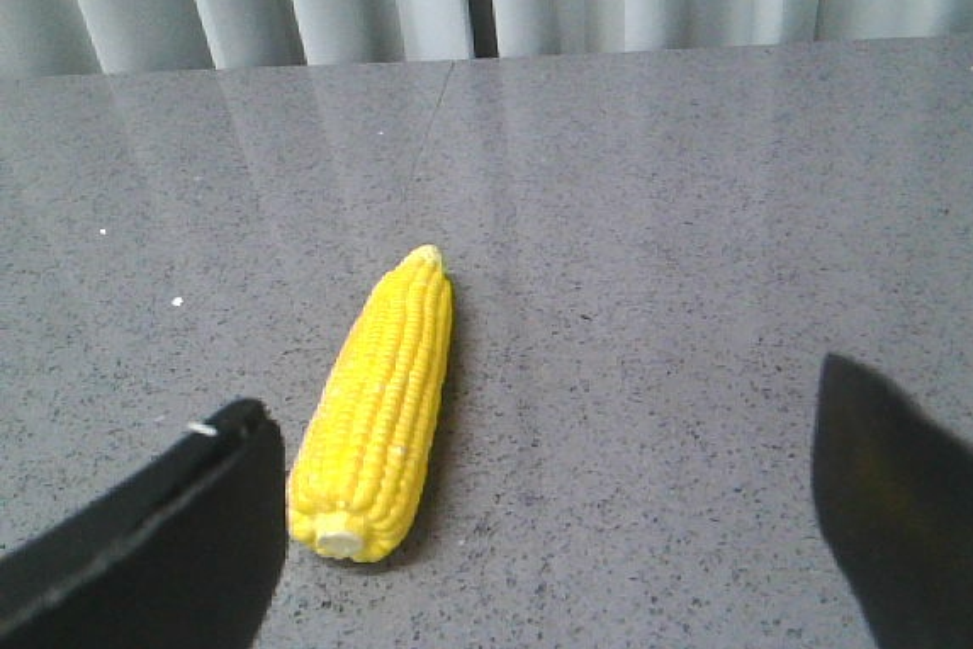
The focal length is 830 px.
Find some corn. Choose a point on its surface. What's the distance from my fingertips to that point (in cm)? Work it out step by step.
Where the fingertips would meet: at (559, 452), depth ≈ 11.7 cm
Corn: at (357, 479), depth ≈ 30.7 cm
Ahead = object depth - fingertip depth = 30.7 - 11.7 = 19.0 cm
Right of the fingertips ≈ -6.9 cm
Down from the fingertips ≈ 6.2 cm
Straight-line distance = √(ahead² + right² + down²) = √(19.0² + (-6.9)² + 6.2²) = 21.1 cm
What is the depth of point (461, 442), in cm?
37.6
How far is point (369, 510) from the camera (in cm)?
30.6
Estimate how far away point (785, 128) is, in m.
0.60
